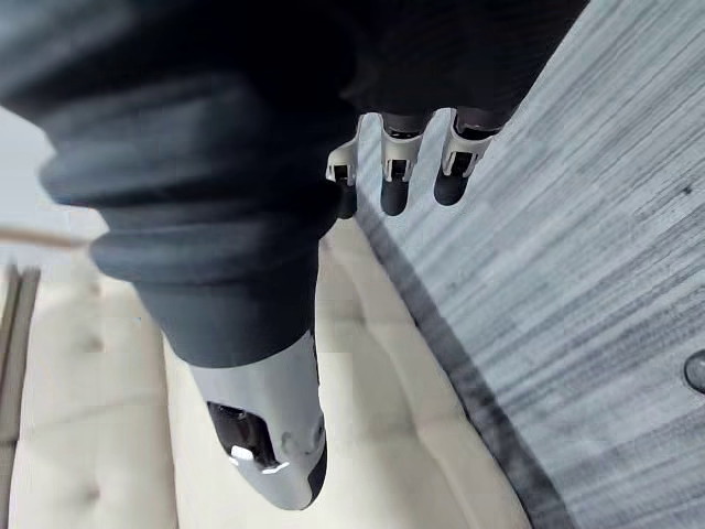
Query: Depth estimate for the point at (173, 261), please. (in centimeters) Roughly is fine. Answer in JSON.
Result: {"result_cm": 5}
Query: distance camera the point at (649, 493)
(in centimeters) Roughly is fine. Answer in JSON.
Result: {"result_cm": 46}
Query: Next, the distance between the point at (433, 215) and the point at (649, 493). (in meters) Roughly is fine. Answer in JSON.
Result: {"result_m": 0.61}
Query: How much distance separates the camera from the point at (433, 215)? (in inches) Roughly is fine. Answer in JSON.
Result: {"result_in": 31}
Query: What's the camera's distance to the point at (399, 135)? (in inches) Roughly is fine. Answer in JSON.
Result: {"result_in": 6}
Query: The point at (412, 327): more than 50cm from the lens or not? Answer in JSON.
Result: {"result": true}
